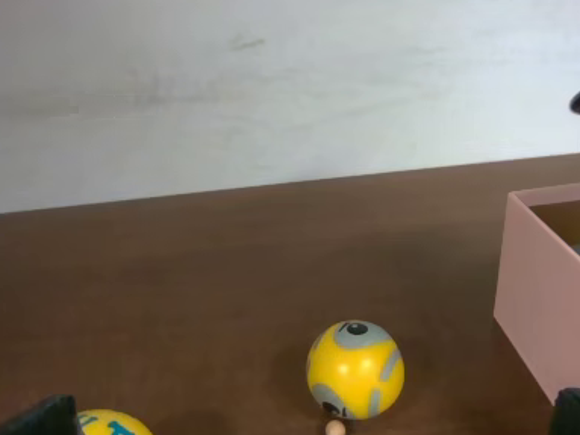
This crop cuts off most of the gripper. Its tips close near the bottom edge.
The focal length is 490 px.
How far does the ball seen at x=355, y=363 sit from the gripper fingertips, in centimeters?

Something like 17.8 cm.

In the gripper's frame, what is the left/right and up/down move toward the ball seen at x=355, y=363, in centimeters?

Move 1.9 cm right and 10.5 cm down.

